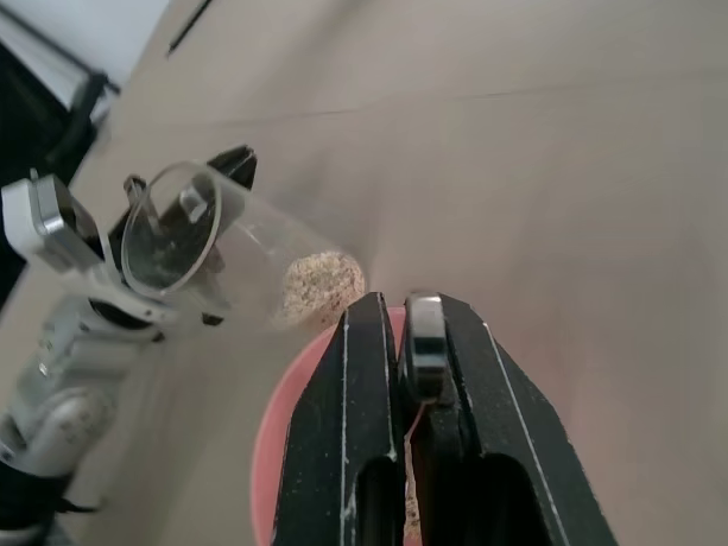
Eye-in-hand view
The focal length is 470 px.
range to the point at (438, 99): 306 mm
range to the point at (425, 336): 68 mm
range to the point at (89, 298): 264 mm
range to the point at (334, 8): 429 mm
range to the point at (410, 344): 68 mm
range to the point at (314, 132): 372 mm
